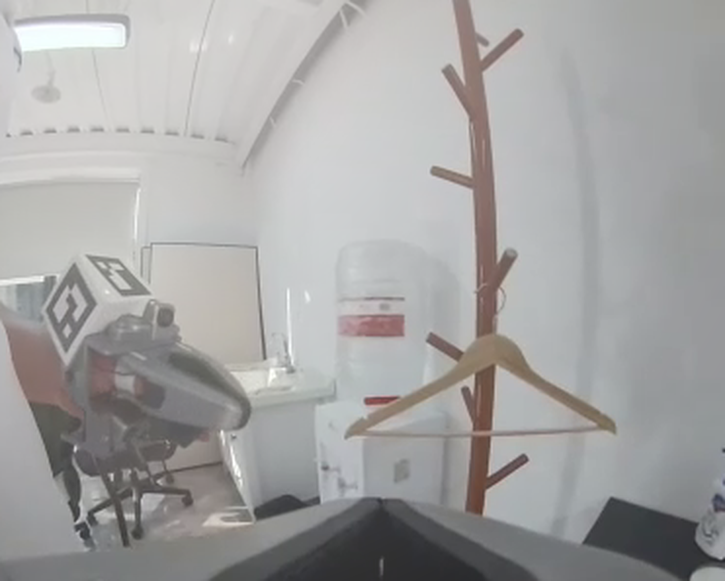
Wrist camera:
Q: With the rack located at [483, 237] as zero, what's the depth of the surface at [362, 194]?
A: 78.0 cm.
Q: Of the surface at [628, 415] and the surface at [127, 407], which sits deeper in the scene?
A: The surface at [628, 415].
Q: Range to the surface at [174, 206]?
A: 278.4 cm.
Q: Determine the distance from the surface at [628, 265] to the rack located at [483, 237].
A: 30.0 cm.
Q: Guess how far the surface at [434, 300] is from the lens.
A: 84.2 cm.
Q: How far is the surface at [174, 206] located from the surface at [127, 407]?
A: 324.6 cm.
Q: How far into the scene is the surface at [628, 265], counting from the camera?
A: 42.8 cm.
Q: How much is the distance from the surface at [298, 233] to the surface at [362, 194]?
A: 73.4 cm.
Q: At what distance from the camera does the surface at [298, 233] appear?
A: 182.2 cm.
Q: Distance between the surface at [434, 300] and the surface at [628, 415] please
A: 56.3 cm.
